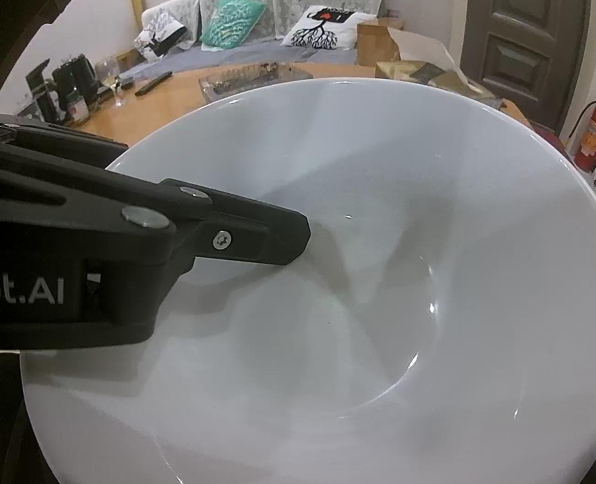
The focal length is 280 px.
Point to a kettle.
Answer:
(73, 74)

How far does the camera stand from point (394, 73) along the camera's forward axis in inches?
12.58

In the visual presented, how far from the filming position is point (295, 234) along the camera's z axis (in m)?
0.10

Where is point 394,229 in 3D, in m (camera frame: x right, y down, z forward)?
(0.037, -0.005, 0.104)

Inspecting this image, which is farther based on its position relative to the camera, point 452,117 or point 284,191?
point 284,191

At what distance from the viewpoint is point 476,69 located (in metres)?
1.36

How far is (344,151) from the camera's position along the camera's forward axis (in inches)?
3.88

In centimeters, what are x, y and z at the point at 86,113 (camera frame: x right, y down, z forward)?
(-55.9, -34.1, 53.0)

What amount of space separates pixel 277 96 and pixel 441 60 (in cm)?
31.0

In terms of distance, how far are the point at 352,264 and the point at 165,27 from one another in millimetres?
2302

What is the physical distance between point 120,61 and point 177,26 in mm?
564

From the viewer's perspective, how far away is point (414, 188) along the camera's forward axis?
0.10 metres

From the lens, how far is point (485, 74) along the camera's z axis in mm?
1366

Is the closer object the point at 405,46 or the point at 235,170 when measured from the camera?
the point at 235,170

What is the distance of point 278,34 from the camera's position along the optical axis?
4.588ft

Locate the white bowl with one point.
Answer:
(377,326)

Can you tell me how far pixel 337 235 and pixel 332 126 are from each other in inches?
1.67

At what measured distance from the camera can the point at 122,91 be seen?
0.66 m

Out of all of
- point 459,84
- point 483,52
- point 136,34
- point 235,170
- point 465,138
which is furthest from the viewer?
point 136,34
